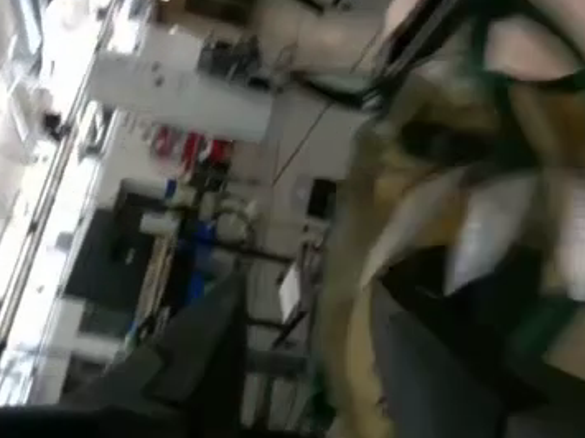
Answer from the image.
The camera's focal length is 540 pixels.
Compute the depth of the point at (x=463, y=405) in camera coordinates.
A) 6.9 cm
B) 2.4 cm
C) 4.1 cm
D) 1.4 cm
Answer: A
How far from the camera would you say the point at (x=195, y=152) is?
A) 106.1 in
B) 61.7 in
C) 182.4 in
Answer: C
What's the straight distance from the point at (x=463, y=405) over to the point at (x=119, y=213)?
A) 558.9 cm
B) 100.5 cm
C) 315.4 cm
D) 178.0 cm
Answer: C
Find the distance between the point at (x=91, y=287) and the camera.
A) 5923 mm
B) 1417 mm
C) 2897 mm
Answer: C
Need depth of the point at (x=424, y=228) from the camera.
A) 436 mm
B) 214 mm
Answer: B
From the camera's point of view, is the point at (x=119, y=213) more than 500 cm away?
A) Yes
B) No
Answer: B
